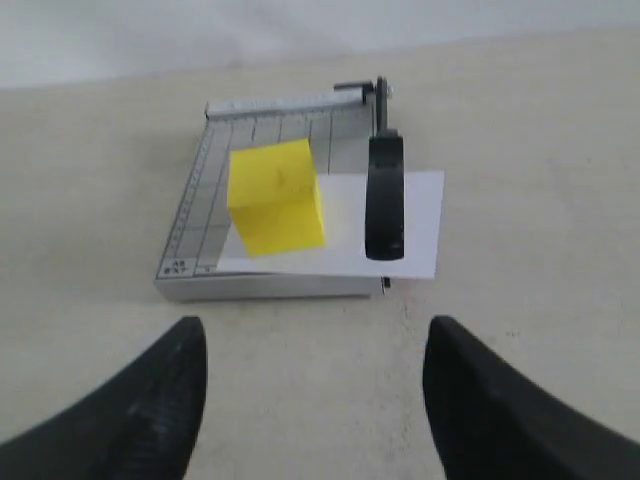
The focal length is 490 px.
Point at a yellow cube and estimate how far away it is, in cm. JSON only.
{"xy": [274, 202], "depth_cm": 33.3}
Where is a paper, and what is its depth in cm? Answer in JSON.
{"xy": [341, 259], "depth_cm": 36.4}
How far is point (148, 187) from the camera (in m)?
0.51
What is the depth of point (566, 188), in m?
0.42
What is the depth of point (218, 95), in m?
0.61
